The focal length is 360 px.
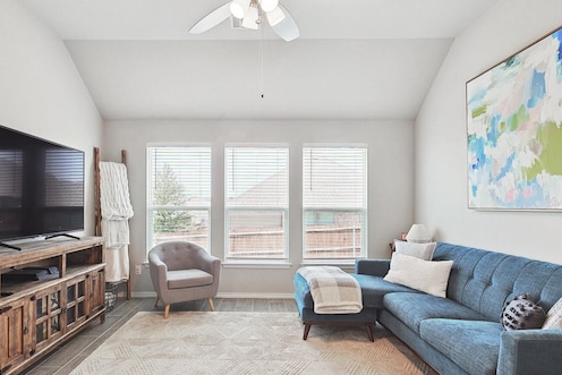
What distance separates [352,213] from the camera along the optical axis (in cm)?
518

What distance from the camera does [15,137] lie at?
2.68 m

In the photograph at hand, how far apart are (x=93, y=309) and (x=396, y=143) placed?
14.1 ft

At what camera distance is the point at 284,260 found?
5028mm

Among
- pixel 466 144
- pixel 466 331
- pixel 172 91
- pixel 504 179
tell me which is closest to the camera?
pixel 466 331

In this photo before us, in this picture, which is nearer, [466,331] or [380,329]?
[466,331]

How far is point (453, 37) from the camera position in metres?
4.16

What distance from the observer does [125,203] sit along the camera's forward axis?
4640 millimetres

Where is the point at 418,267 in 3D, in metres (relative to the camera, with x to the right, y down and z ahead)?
(1.32, 0.78, 3.56)

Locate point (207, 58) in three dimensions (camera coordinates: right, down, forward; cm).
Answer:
(-86, -150, 422)

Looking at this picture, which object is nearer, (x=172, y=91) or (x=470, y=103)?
(x=470, y=103)

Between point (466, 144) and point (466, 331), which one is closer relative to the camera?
point (466, 331)

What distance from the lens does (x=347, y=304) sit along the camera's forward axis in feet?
10.9

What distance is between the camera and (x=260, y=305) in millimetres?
4515

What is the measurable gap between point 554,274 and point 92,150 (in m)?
4.82

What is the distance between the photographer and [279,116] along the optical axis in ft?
16.5

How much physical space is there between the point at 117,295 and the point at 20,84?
2.82 meters

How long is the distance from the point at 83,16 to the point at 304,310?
357 cm

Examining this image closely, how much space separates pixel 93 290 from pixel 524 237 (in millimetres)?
3915

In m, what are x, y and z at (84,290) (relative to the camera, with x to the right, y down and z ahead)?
(-1.91, 1.00, 3.31)

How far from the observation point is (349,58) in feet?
14.3

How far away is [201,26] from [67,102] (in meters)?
2.27

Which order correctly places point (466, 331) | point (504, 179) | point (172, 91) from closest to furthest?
point (466, 331), point (504, 179), point (172, 91)
